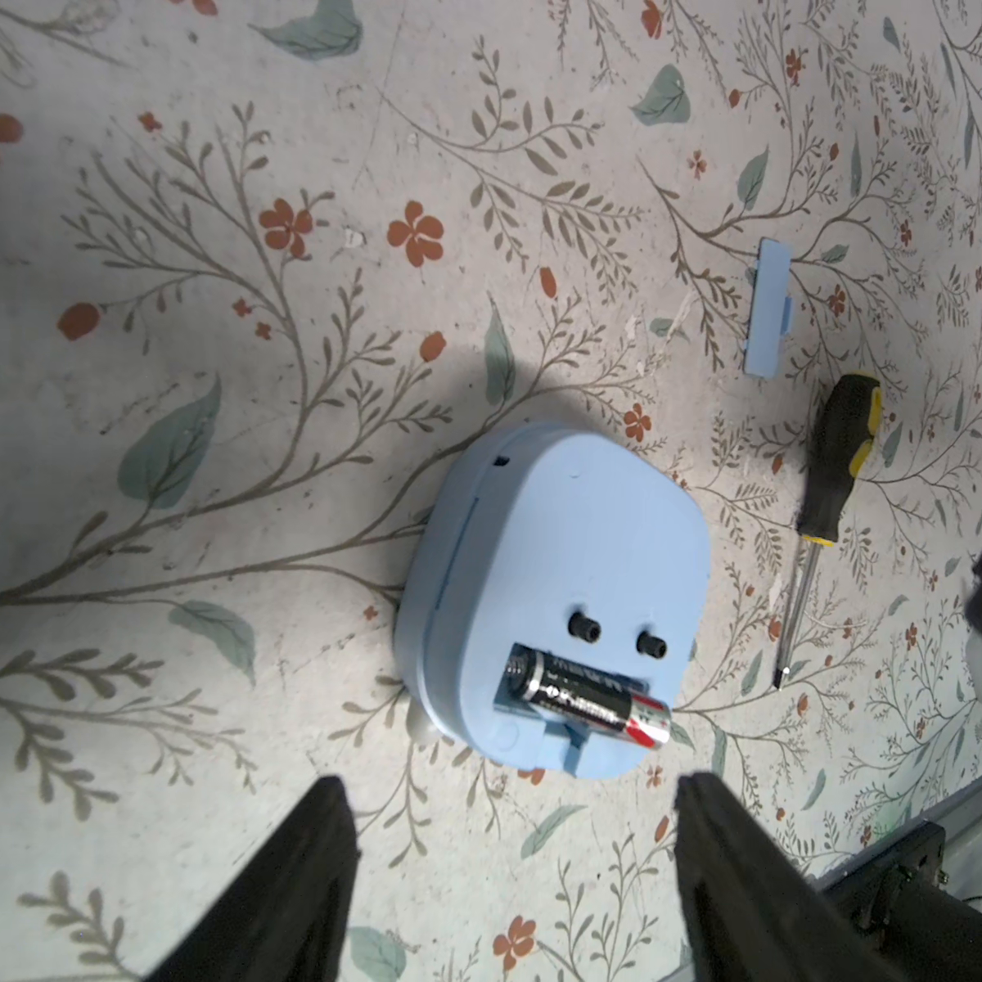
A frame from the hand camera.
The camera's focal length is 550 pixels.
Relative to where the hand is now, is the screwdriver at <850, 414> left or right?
right
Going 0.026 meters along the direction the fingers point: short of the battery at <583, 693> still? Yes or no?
yes
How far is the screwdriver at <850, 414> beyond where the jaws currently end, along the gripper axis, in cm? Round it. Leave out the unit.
19
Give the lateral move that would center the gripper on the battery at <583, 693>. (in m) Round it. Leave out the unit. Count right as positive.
0.02
